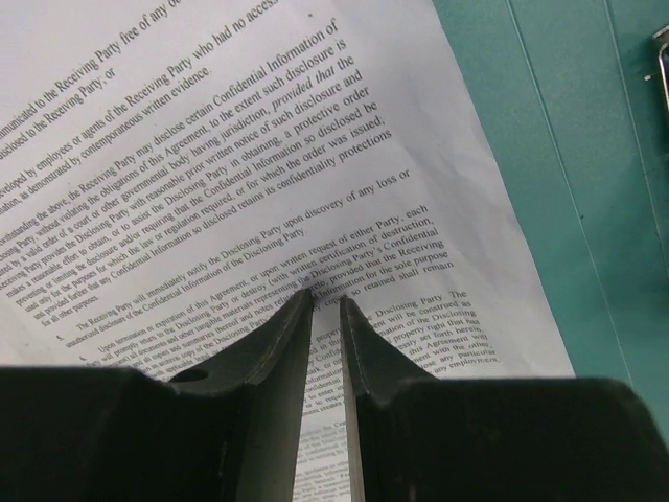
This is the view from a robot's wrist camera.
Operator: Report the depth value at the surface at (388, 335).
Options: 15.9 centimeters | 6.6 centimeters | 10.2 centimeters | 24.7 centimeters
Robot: 15.9 centimeters
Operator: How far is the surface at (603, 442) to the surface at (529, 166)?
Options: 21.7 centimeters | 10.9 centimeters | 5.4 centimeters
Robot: 10.9 centimeters
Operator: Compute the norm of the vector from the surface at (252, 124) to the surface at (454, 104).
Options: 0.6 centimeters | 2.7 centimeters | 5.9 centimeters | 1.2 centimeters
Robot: 5.9 centimeters
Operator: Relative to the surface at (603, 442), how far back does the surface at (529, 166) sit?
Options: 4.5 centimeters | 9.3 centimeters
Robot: 9.3 centimeters
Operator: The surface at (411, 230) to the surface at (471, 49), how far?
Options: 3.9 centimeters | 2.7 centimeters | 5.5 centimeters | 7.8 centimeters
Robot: 5.5 centimeters
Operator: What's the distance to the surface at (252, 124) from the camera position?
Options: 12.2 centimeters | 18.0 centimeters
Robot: 12.2 centimeters
